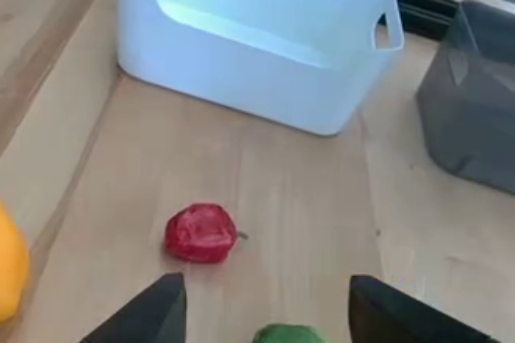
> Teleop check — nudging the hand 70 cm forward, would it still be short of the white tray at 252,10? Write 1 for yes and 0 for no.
0
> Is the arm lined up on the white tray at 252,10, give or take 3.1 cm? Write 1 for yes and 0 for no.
0
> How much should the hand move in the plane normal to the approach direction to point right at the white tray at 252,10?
1.8 cm right, then 6.4 cm up
